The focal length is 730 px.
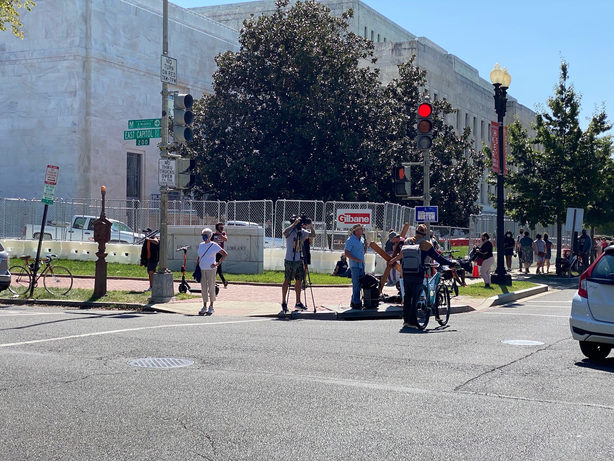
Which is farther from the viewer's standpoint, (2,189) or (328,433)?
(2,189)

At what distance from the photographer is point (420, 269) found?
42.1 feet

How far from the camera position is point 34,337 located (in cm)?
1099

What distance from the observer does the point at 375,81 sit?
131 feet

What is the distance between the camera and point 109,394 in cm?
712

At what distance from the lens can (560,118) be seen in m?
35.1

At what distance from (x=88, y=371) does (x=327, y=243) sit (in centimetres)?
1894

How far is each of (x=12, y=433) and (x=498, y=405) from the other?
13.9 ft

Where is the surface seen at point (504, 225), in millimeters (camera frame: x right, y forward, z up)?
(10097, 37344, 251)

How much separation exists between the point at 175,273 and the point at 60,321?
38.6 ft

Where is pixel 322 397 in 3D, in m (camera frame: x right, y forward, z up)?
(0.15, 7.05, -1.60)

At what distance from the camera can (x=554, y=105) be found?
115 ft

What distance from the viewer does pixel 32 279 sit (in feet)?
59.1

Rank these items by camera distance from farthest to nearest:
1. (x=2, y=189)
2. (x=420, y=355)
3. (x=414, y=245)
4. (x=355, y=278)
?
(x=2, y=189) > (x=355, y=278) > (x=414, y=245) > (x=420, y=355)

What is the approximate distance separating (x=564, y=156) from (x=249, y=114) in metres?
15.8

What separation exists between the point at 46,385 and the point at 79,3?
150ft

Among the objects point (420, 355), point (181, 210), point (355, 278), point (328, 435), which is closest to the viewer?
point (328, 435)

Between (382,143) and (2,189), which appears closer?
(382,143)

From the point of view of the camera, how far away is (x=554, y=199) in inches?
1335

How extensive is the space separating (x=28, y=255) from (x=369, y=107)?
1855cm

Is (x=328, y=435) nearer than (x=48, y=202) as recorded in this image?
Yes

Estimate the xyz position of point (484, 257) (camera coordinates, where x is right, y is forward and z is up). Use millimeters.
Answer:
(5486, 22578, -821)

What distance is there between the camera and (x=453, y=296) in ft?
66.3
